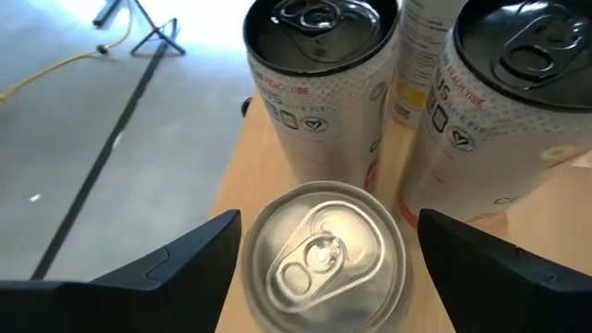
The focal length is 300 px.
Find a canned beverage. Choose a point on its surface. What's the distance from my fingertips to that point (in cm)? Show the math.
Where the fingertips would meet: pixel (326, 222), depth ≈ 11.0 cm
Canned beverage: pixel (319, 41), depth ≈ 10.0 cm
Forward = object depth - fingertip depth = 10.0 - 11.0 = -1.0 cm
Right of the fingertips ≈ -0.3 cm
Down from the fingertips ≈ -6.2 cm
Total distance = √(forward² + right² + down²) = √((-1.0)² + (-0.3)² + (-6.2)²) = 6.3 cm
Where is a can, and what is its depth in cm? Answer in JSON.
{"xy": [504, 129], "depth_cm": 8.8}
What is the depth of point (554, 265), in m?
0.06
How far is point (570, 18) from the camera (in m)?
0.09
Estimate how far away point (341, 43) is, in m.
0.10
